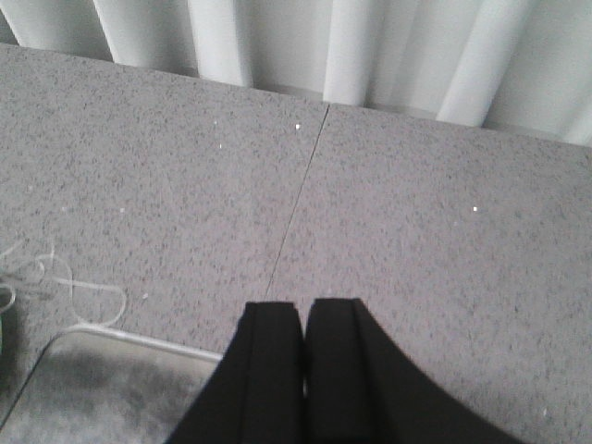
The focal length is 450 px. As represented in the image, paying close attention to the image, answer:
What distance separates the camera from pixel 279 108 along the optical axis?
1.705ft

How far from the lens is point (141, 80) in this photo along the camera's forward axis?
21.35 inches

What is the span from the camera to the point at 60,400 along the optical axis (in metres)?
0.296

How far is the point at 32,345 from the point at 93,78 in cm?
32.3

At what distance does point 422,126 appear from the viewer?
506 millimetres

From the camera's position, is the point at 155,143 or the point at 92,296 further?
the point at 155,143

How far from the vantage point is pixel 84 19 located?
1.852ft

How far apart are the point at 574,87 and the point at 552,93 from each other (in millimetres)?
21

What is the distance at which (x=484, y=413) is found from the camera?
1.084 feet

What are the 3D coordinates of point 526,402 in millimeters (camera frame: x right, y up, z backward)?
(170, -140, -335)

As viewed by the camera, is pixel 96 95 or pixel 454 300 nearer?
pixel 454 300

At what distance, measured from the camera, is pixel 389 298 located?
0.382 m

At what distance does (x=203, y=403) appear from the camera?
73 millimetres

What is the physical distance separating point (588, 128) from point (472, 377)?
1.003 feet

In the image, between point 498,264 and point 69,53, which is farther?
point 69,53

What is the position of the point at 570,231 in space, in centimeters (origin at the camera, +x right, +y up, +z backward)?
(25.6, -1.9, -42.4)

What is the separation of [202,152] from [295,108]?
0.395 ft

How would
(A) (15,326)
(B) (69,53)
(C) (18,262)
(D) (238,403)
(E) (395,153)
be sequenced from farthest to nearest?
(B) (69,53)
(E) (395,153)
(C) (18,262)
(A) (15,326)
(D) (238,403)

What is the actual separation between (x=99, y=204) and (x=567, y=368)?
0.422 meters

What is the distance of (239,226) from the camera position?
0.422m

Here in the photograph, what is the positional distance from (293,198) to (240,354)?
0.359 m

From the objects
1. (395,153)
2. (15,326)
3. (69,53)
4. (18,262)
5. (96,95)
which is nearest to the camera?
(15,326)

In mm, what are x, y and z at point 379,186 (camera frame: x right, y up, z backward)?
(86, 25, -454)
